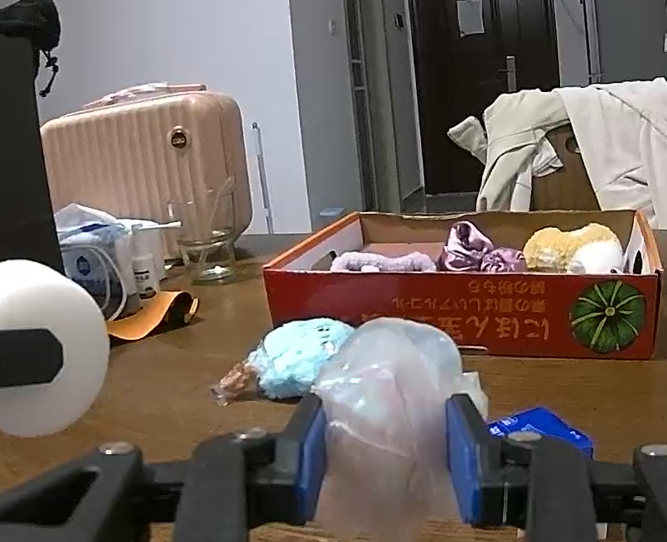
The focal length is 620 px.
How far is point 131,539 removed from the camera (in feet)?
0.266

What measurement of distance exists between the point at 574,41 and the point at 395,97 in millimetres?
1502

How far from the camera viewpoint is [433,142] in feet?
16.473

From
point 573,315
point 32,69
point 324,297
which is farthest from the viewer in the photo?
point 32,69

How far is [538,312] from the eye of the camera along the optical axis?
447 millimetres

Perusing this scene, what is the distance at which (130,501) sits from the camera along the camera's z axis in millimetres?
84

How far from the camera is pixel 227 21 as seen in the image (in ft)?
9.864

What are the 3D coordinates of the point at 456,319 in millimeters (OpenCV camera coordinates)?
(96, 38, 476)

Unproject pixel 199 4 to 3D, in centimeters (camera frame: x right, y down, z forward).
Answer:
(-73.8, -141.0, 302.5)

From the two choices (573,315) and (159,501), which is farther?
(573,315)

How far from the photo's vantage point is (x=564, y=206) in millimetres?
1277

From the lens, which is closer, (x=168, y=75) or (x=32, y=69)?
(x=32, y=69)

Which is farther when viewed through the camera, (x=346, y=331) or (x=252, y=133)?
(x=252, y=133)

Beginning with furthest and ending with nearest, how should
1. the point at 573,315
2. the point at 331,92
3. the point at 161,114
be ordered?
the point at 331,92
the point at 161,114
the point at 573,315

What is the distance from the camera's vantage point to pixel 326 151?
3.371 meters

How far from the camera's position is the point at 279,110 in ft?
10.058

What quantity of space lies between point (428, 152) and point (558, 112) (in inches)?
151.94

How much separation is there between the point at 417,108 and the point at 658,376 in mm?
4826

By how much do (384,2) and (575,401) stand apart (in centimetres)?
446.9

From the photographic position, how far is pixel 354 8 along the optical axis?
3905 millimetres

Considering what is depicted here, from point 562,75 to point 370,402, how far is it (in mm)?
4947

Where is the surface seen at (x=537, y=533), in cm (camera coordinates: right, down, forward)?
(2.4, 3.2, 6.7)

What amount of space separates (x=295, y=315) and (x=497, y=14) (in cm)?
468.6
